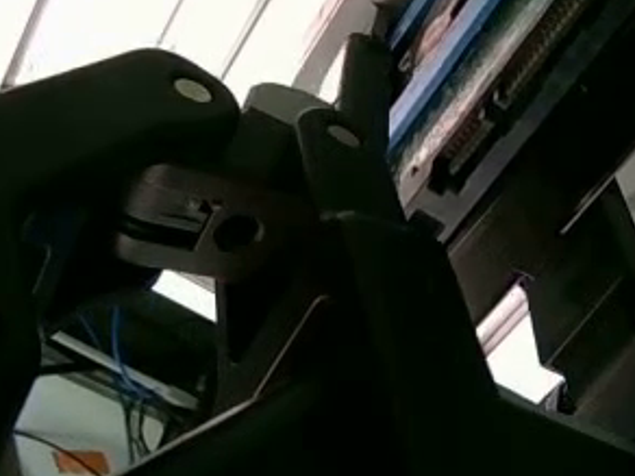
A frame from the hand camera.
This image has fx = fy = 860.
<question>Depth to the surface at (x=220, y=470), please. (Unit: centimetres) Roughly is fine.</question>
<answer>It's roughly 7 cm from the lens.</answer>
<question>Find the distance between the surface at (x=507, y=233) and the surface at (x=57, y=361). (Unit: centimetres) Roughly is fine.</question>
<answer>Approximately 120 cm.</answer>
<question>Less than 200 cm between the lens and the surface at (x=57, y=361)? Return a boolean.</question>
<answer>true</answer>
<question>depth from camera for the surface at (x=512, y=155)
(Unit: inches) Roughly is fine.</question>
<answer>Roughly 5 in.</answer>
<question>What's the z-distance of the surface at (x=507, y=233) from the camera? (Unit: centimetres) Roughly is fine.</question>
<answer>13 cm.</answer>
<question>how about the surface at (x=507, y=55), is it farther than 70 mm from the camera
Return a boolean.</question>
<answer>true</answer>
